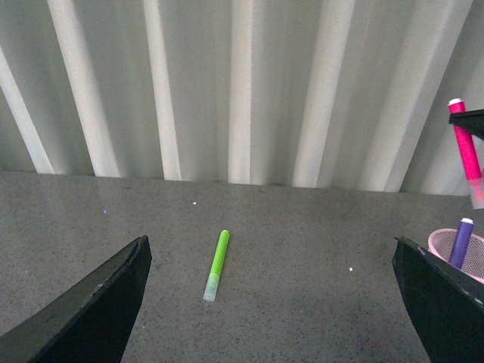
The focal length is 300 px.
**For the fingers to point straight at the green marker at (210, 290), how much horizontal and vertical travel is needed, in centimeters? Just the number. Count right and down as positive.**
(-5.2, 26.8)

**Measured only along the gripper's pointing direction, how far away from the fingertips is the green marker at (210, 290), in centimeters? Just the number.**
21.5

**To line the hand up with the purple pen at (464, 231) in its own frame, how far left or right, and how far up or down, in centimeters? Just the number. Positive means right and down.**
(28.7, 18.1)

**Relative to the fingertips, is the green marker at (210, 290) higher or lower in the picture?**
lower

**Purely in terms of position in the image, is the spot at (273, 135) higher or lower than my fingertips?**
higher

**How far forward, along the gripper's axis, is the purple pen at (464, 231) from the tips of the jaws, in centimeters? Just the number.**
23.6

